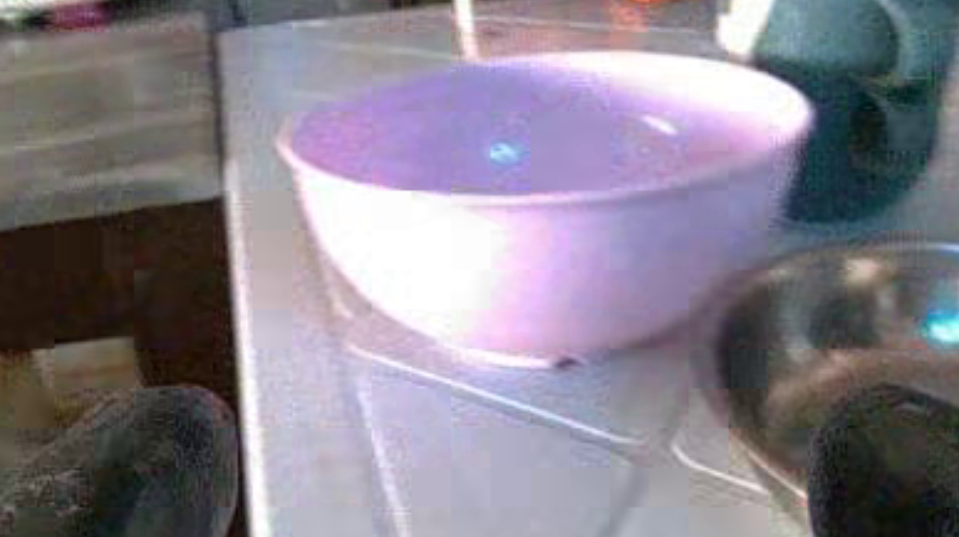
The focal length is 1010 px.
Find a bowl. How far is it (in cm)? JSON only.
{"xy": [541, 209], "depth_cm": 22.0}
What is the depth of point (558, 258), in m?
0.23
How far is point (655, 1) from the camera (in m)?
0.70
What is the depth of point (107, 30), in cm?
72.1
